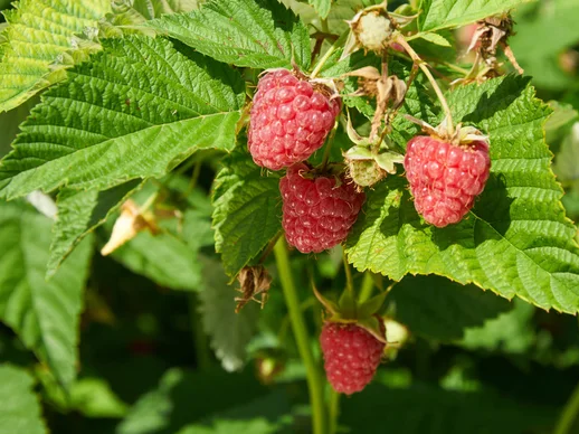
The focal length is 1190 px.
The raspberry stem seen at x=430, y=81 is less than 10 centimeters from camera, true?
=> no
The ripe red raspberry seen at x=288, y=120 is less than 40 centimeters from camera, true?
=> yes
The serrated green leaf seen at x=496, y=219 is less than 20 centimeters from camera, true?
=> no
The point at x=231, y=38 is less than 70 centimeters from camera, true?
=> yes
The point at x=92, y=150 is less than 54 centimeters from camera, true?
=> yes
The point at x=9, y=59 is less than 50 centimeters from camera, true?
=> yes
